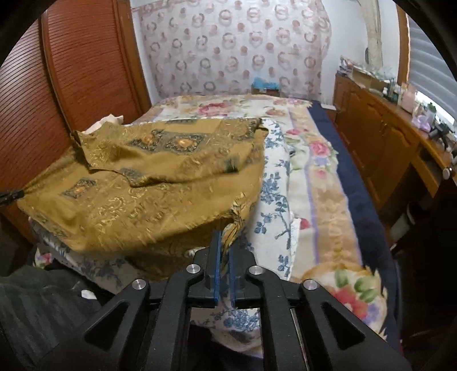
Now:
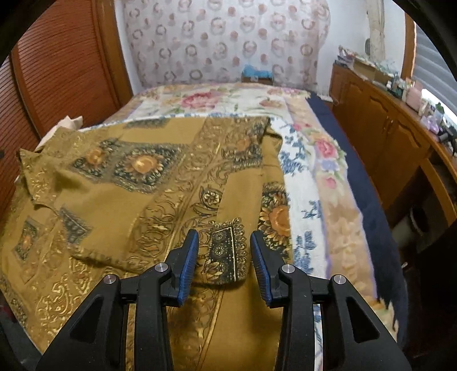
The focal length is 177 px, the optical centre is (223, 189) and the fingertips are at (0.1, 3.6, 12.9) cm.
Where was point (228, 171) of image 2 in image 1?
[233, 143]
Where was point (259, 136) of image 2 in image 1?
[253, 128]
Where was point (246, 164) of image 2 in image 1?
[244, 140]
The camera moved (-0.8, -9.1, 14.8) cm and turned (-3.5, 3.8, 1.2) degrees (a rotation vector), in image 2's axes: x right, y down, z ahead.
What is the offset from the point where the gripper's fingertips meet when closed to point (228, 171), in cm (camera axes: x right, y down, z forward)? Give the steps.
In image 1: (233, 143)
Lens distortion: small
Corrected for the turn = (233, 143) rotated by (3.5, -3.8, -1.2) degrees = (220, 131)
Parallax in y = 131 − 171 = -40 px
Pixels from centre = 131 − 189 = -58 px
Depth = (focal length × move down − pixels from centre × move ahead) ÷ parallax = (177 × (-9.1) − (-58) × 14.8) ÷ (-40) = (-1610.7 − (-858.4)) ÷ (-40) = -752.3 ÷ (-40) = 18.8 cm
Right of the camera = (x − centre x) × depth ÷ focal length = (228 − 223) × 18.8 ÷ 177 = 0.5 cm
Down from the camera = (y − centre y) × depth ÷ focal length = (171 − 189) × 18.8 ÷ 177 = -1.9 cm
From the fingertips = (right, down, depth) − fingertips = (0.5, -1.9, 18.8) − (0.1, 3.6, 12.9) = (0.4, -5.5, 5.9) cm
Between the fingers? no
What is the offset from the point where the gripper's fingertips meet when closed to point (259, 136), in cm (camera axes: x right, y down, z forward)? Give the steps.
In image 1: (253, 128)
Lens distortion: too large to triangulate
Depth ≈ 22.1 cm
Right of the camera ≈ 4.7 cm
Down from the camera ≈ -7.0 cm
From the fingertips = (right, down, depth) − fingertips = (4.7, -7.0, 22.1) − (0.1, 3.6, 12.9) = (4.6, -10.6, 9.2) cm
Between the fingers? no
